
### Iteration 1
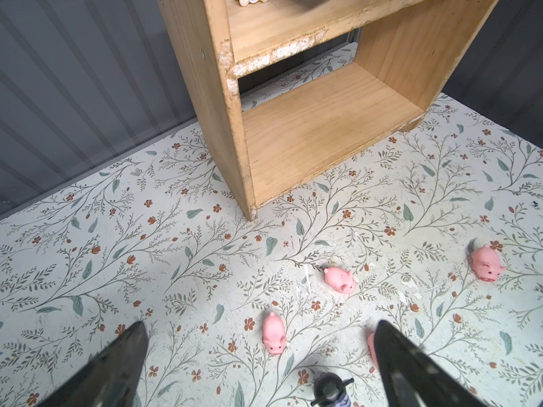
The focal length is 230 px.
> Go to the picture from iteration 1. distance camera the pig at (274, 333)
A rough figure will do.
The distance from the camera to the pig at (274, 333) is 32 cm.
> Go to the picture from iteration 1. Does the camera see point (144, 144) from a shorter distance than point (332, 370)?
No.

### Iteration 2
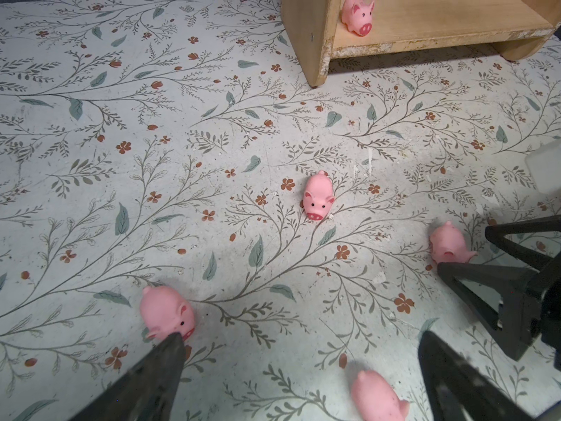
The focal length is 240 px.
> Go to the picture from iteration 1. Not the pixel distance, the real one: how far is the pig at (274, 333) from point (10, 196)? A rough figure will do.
From the pig at (274, 333) to point (10, 196) it is 60 cm.
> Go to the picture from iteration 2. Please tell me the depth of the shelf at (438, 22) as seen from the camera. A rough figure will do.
The estimated depth of the shelf at (438, 22) from the camera is 32 cm.

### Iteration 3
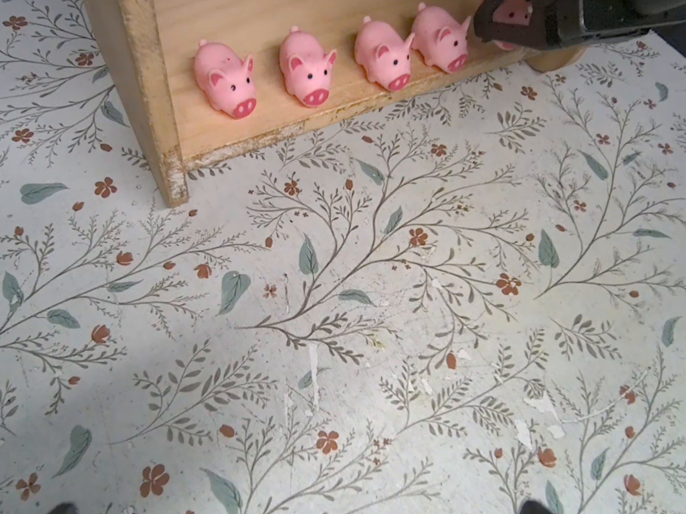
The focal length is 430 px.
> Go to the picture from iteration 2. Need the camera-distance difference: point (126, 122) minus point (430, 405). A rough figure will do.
Relative to the camera, point (126, 122) is deeper than point (430, 405) by 23 cm.
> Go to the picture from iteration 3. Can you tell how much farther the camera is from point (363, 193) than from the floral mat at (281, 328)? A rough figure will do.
The extra depth of point (363, 193) over the floral mat at (281, 328) is 7 cm.
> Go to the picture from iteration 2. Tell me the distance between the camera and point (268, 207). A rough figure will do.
The range from the camera to point (268, 207) is 27 cm.
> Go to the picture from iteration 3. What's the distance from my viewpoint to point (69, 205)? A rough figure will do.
From the lens, point (69, 205) is about 30 cm away.
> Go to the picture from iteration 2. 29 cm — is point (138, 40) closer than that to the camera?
No.
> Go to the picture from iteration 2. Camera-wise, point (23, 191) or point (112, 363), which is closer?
Between point (23, 191) and point (112, 363), the one that comes first in depth is point (112, 363).
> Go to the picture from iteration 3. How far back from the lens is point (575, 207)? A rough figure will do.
In camera coordinates, point (575, 207) has a depth of 40 cm.
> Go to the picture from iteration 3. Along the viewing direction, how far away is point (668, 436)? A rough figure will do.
The image puts point (668, 436) at a depth of 32 cm.
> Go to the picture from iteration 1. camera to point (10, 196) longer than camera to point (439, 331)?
Yes.
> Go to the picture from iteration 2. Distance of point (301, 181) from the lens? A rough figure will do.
The depth at point (301, 181) is 28 cm.
